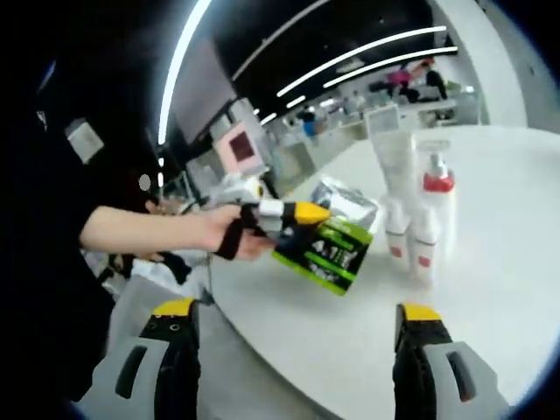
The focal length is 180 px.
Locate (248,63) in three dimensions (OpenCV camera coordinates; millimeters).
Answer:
(-867, -3074, 2623)

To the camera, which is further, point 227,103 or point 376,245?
point 227,103

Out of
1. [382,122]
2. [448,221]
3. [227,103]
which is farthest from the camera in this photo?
[382,122]

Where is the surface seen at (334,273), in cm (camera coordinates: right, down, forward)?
(5.3, 6.7, 21.9)

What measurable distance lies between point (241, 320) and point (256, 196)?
0.225 metres

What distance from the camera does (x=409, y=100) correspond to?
2.503m

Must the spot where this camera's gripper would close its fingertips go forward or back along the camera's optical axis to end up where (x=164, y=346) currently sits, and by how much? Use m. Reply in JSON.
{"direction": "back", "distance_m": 0.074}

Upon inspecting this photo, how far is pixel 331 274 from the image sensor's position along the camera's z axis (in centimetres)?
21.9

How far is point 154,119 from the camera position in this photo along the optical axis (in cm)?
241.5

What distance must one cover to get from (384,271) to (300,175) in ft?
11.779

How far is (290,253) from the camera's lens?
0.803 feet

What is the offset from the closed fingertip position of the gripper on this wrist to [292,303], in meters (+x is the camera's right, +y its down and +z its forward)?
(-0.010, 0.082, 0.155)

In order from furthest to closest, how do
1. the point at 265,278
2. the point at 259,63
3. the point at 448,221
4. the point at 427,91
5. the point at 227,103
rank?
the point at 259,63 → the point at 427,91 → the point at 227,103 → the point at 265,278 → the point at 448,221

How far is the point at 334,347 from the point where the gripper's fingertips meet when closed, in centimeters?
12.4

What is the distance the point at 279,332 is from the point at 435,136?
941 mm

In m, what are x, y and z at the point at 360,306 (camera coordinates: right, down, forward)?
(0.092, 0.118, 0.220)

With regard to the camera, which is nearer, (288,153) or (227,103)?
(227,103)

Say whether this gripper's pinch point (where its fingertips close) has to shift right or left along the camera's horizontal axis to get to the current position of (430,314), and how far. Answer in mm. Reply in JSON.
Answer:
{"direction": "right", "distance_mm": 64}

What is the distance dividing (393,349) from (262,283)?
276mm

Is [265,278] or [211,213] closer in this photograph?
[211,213]

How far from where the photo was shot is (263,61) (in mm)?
2728

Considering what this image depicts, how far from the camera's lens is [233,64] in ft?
8.368

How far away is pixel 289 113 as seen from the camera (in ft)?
13.440

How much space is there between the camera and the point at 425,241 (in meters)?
0.155

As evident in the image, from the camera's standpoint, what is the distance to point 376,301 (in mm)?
213

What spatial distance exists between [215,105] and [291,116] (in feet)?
13.138

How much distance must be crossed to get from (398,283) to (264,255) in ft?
1.058
